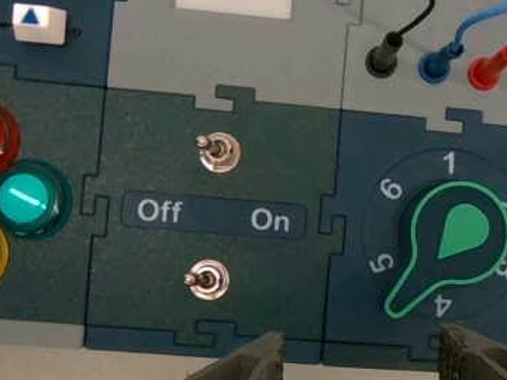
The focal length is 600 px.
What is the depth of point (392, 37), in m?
0.227
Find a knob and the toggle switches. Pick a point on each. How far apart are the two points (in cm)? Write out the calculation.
Knob: at (459, 238), depth ~ 23.6 cm
Toggle switches: at (207, 279), depth ~ 24.9 cm
Gap across the image ~ 10.3 cm
Depth gap = 24.9 - 23.6 = 1.3 cm
Total distance = sqrt(gap across the image**2 + depth gap**2) = sqrt(10.3**2 + 1.3**2) = 10.4 cm
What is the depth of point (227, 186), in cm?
25.1
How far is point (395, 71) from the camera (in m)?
0.257
